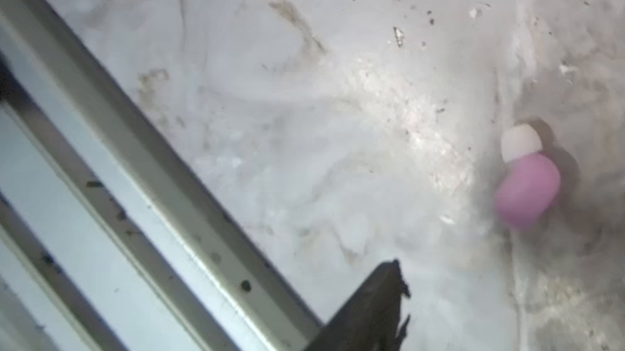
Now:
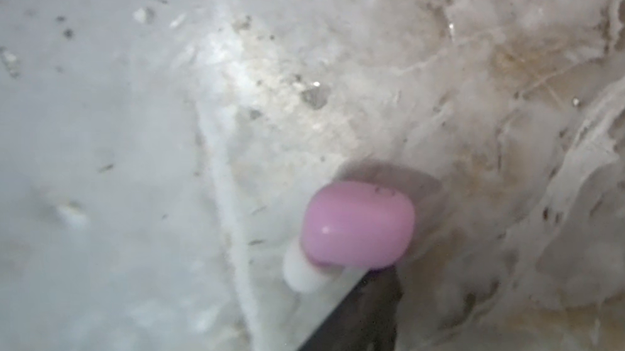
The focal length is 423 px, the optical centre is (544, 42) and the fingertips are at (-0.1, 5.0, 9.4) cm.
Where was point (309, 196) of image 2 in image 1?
[562, 148]
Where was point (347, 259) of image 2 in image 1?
[582, 200]
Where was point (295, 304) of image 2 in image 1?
[544, 227]
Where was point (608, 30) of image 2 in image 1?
out of view
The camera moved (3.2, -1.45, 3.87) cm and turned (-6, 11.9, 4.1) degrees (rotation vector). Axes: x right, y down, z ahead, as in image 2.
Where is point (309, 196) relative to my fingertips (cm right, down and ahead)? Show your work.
Same point in image 1: (562, 148)
Lens distortion: small
Without the rotation = (562, 148) rotated by (6, -11.9, -4.1) degrees = (480, 104)
Shift in x = 480 - 309 = 171 px
Pixels from centre = 480 - 544 = -64 px
Depth = (focal length * move right - pixels from centre * move ahead) / shift = (423 * 3.2 - (-64) * 3.87) / 171 = (1353.6 - (-247.68)) / 171 = 1601.28 / 171 = 9.4 cm
Right of the camera ~ -5.2 cm
Down from the camera ~ 3.2 cm
From the fingertips = (right, down, depth) - fingertips = (-5.2, 3.2, 9.4) - (-0.1, 5.0, 9.4) = (-5.1, -1.8, 0.0) cm
If I closed now, would that point be between the fingertips? no
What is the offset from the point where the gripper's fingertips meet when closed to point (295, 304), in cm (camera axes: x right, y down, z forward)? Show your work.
Same point in image 1: (544, 227)
Lens distortion: small
Without the rotation = (544, 227) rotated by (6, -11.9, -4.1) degrees = (468, 182)
Shift in x = 468 - 295 = 173 px
Pixels from centre = 468 - 544 = -76 px
Depth = (focal length * move right - pixels from centre * move ahead) / shift = (423 * 3.2 - (-76) * 3.87) / 173 = (1353.6 - (-294.12)) / 173 = 1647.72 / 173 = 9.5 cm
Right of the camera ~ -5.6 cm
Down from the camera ~ 5.5 cm
From the fingertips = (right, down, depth) - fingertips = (-5.6, 5.5, 9.5) - (-0.1, 5.0, 9.4) = (-5.5, 0.5, 0.1) cm
If I closed now, would that point be between the fingertips? no
